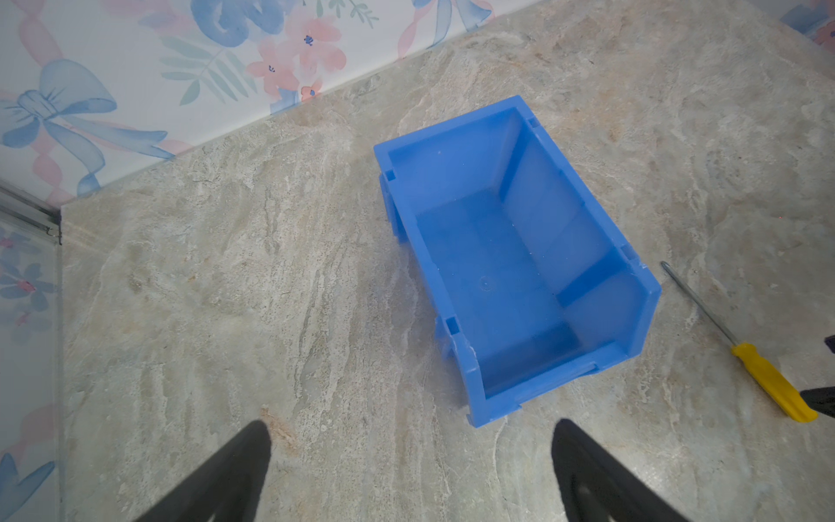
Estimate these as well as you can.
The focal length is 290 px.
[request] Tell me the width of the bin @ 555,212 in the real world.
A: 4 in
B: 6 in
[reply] B
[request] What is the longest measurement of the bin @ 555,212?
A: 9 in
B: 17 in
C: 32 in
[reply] A
